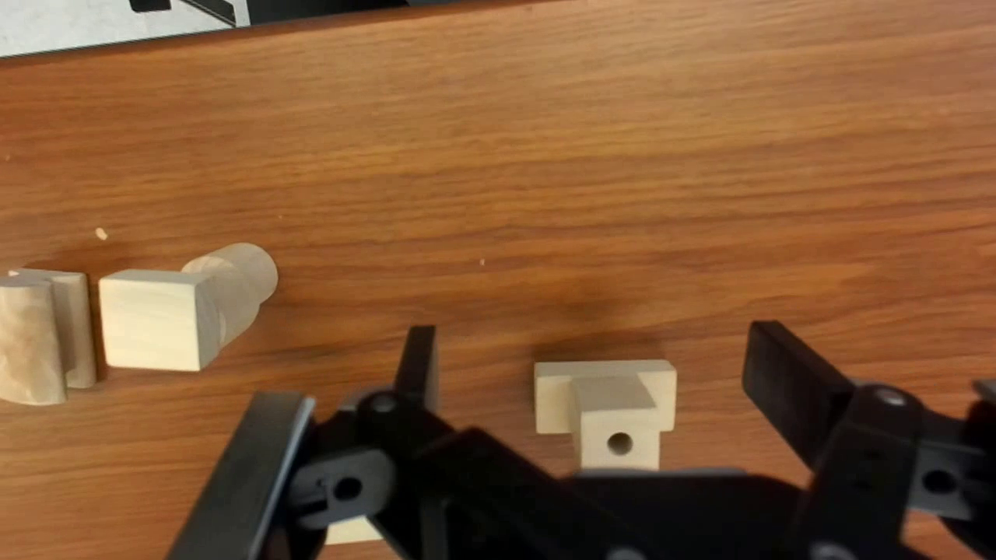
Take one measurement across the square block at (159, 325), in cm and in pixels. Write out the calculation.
True span ≈ 3.1 cm
Edge pixels: (159, 271), (159, 369)
Span in the image = 369 − 271 = 98 px
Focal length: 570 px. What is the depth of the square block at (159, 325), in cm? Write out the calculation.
Depth = focal length × true span / span in the image = 570 × 3.1 / 98 = 18.0 cm
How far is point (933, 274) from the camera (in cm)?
24.5
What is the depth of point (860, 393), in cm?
12.0
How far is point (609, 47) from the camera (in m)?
0.227
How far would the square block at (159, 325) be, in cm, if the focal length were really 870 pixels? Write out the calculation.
Depth = focal length × true span / span in the image = 870 × 3.1 / 98 = 27.5 cm
